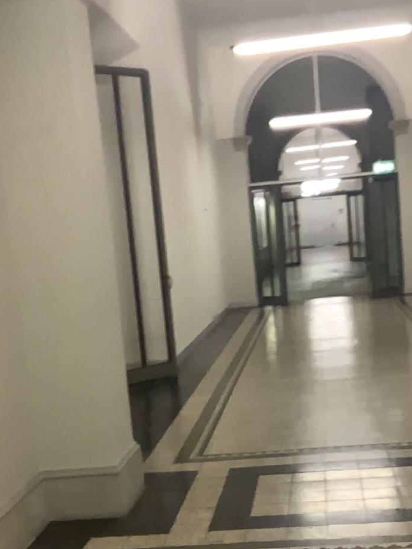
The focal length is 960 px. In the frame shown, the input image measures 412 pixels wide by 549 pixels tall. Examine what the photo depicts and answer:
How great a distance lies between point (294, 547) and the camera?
4.34 metres

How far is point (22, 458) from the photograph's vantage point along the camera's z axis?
16.2 ft

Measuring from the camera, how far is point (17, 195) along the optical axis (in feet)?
16.2

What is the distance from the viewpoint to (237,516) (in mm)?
4839

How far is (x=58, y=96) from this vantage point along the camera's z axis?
507 centimetres
